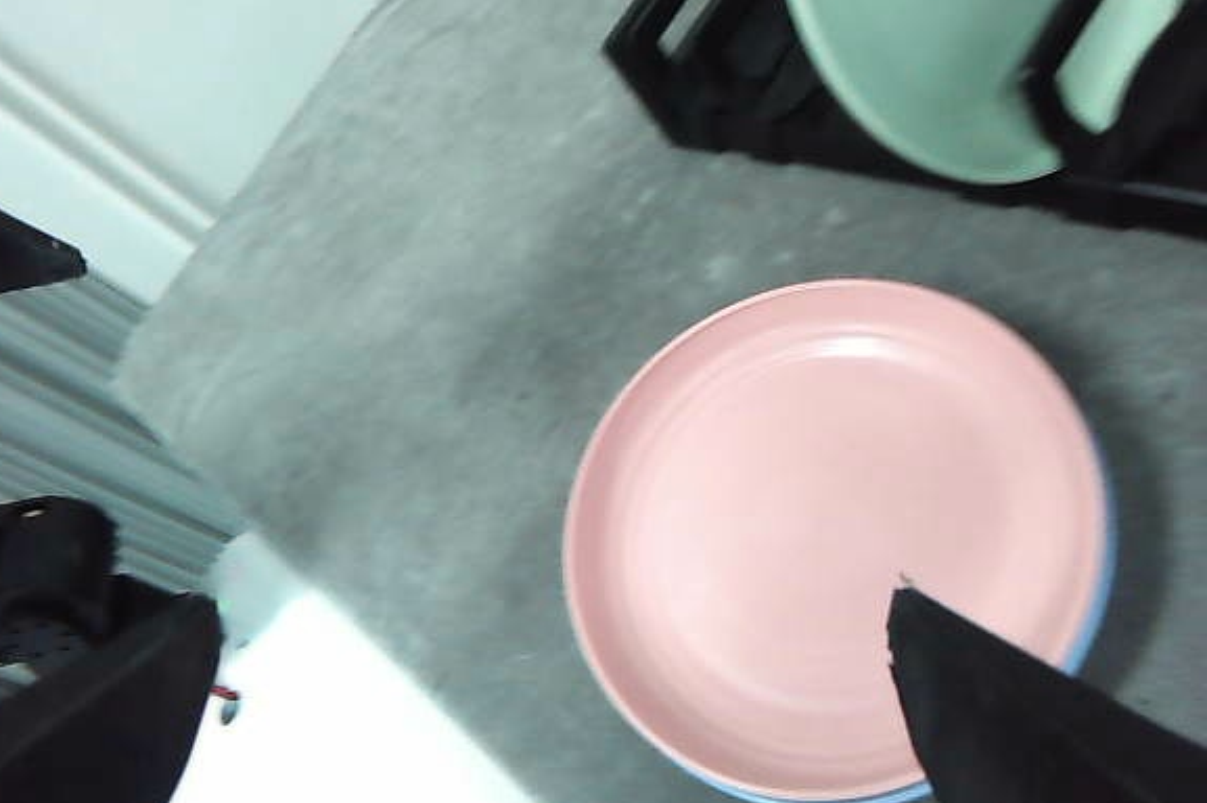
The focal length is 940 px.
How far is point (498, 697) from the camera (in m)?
0.434
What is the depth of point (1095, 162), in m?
0.364
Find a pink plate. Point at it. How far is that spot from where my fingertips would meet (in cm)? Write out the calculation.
Where the fingertips would meet: at (562, 622), depth ≈ 12.3 cm
Pink plate: at (837, 442), depth ≈ 38.8 cm
Ahead = object depth - fingertip depth = 38.8 - 12.3 = 26.5 cm
Right of the fingertips ≈ 11.5 cm
Down from the fingertips ≈ -1.1 cm
Total distance = √(ahead² + right² + down²) = √(26.5² + 11.5² + (-1.1)²) = 28.9 cm
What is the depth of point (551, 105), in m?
0.651
